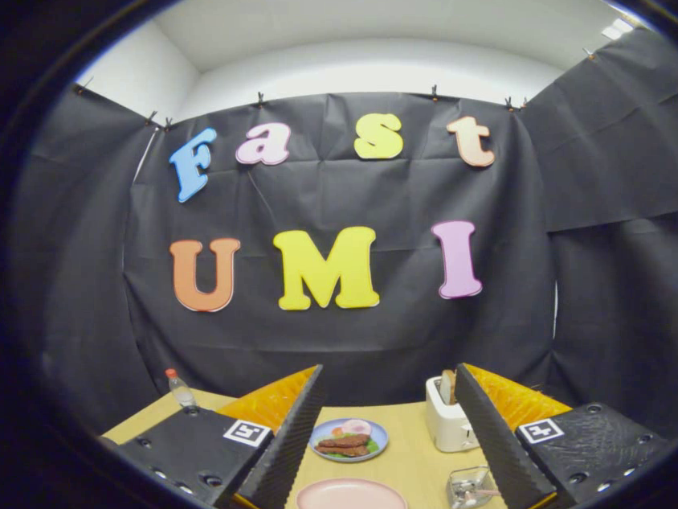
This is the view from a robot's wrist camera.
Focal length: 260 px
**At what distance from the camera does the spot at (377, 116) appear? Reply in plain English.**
In this image, the depth of the spot at (377, 116) is roughly 0.933 m.

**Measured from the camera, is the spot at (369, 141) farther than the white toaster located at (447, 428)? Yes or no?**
yes

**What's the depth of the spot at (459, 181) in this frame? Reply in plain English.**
The estimated depth of the spot at (459, 181) from the camera is 0.882 m.

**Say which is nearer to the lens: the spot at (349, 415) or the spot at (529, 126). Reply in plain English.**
The spot at (349, 415) and the spot at (529, 126) differ in depth, and the closer of them is the spot at (349, 415).

